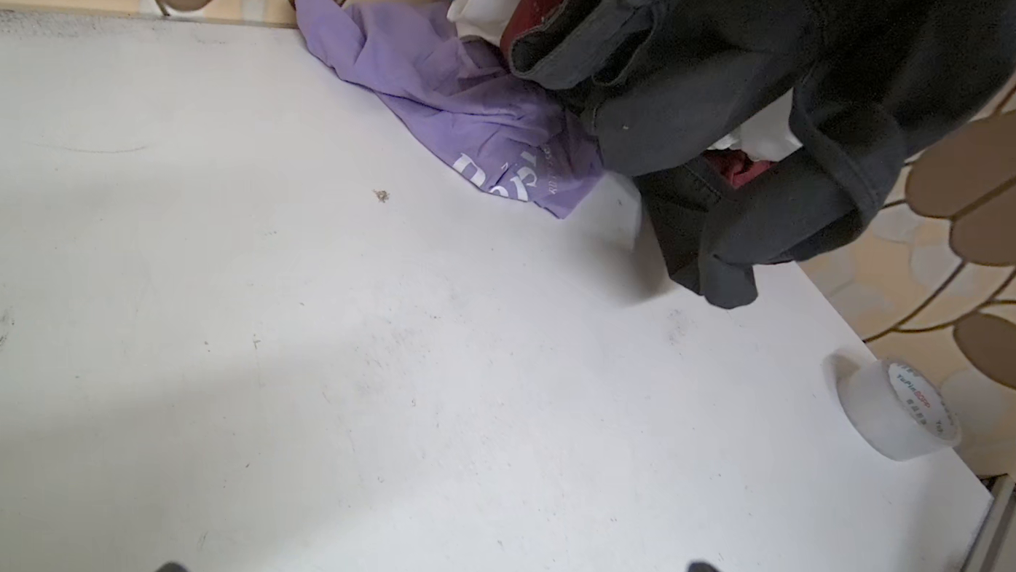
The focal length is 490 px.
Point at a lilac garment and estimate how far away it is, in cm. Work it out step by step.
Location: (446, 97)
Edges: (345, 3), (584, 197)
Size in pixels = sqrt((584 - 345)**2 + (197 - 3)**2) = 308 px
True size ~ 31.7 cm
Distance from the camera = focal length * true size / size in pixels = 490 * 31.7 / 308 = 50.4 cm
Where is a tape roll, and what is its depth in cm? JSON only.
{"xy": [899, 406], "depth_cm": 47.2}
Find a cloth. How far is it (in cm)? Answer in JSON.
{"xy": [764, 29], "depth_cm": 35.0}
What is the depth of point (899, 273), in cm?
60.5
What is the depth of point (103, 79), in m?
0.373
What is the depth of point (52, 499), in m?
0.233
